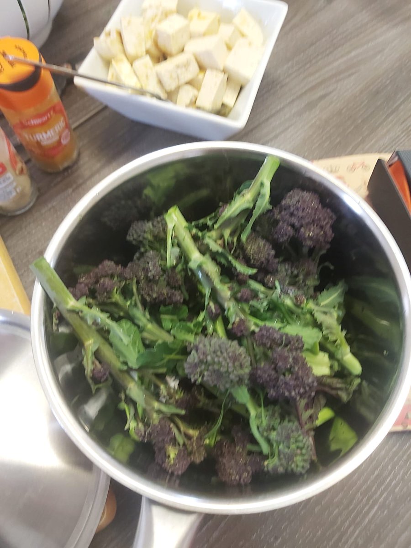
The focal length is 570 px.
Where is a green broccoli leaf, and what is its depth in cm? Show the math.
Position in the image: (128, 344)
Opposite edges: (122, 319), (132, 367)
Apparent span = √((132 - 122)² + (367 - 319)²) = 49 px
Physical span ≈ 2.8 cm
Distance from the camera = focal length · physical span / apparent span = 570 · 2.8 / 49 = 32.6 cm
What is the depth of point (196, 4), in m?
0.48
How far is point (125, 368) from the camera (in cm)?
32.4
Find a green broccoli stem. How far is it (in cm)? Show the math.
Position in the image: (94, 338)
Opposite edges: (33, 263), (164, 413)
Apparent span = √((164 - 33)² + (413 - 263)²) = 199 px
Physical span ≈ 11.3 cm
Distance from the camera = focal length · physical span / apparent span = 570 · 11.3 / 199 = 32.4 cm
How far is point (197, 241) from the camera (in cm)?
35.0
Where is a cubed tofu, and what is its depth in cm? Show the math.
Position in the image: (133, 36)
Opposite edges: (130, 15), (134, 60)
Apparent span = √((134 - 130)² + (60 - 15)²) = 45 px
Physical span ≈ 3.5 cm
Distance from the camera = focal length · physical span / apparent span = 570 · 3.5 / 45 = 44.3 cm
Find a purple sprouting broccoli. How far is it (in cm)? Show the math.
Position in the image: (282, 366)
Opposite edges: (262, 326), (299, 399)
Apparent span = √((299 - 262)² + (399 - 326)²) = 82 px
Physical span ≈ 4.4 cm
Distance from the camera = focal length · physical span / apparent span = 570 · 4.4 / 82 = 30.6 cm
